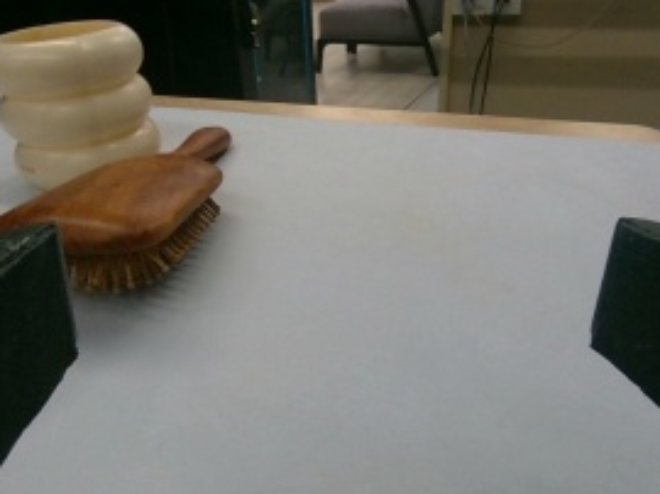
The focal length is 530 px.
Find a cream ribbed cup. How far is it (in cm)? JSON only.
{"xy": [72, 99], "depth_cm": 34.4}
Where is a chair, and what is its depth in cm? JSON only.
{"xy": [389, 13], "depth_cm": 338.4}
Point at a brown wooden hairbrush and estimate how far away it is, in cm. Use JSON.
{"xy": [121, 209], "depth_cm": 22.5}
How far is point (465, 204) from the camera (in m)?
0.307
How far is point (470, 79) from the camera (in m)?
1.508
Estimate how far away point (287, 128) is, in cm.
45.8
